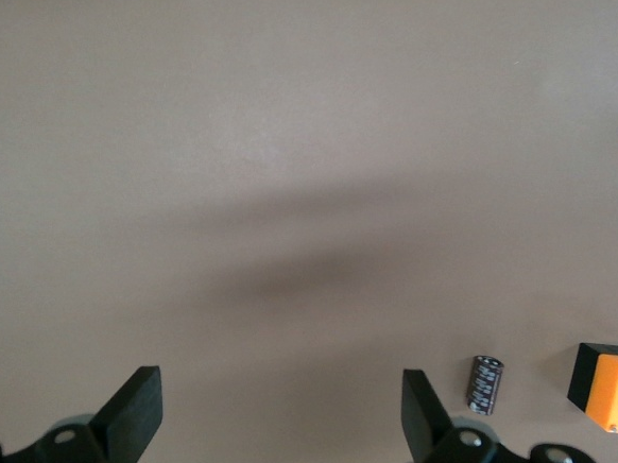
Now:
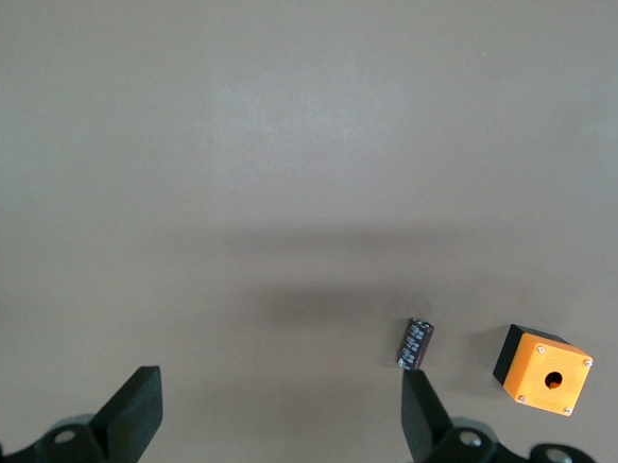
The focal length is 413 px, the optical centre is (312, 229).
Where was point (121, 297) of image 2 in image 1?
hidden
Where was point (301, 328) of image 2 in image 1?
[358, 388]
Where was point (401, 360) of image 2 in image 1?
[474, 404]
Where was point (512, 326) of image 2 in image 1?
[581, 345]
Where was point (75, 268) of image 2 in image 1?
[96, 369]
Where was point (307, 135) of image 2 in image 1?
[336, 180]
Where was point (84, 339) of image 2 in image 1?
hidden
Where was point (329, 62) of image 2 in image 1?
[349, 94]
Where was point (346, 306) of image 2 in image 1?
[404, 356]
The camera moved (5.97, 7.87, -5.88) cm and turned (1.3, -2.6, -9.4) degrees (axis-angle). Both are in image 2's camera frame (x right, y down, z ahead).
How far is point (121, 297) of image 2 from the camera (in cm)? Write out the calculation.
In image 1: hidden, so can't triangulate
Depth by eye: about 53.2 cm
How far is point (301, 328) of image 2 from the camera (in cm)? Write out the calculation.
In image 1: (358, 388)
Lens distortion: small
With the camera's turn undone = (358, 388) rotated by (-1.3, 2.6, 9.4) degrees = (350, 407)
Shift in y = 407 - 328 = 79 px
Pixels from centre = 407 - 229 = 178 px
Depth = (focal length * move down - pixels from centre * move ahead) / shift = (413 * 7.87 - 178 * (-5.88)) / 79 = (3250.31 - (-1046.64)) / 79 = 4296.95 / 79 = 54.4 cm
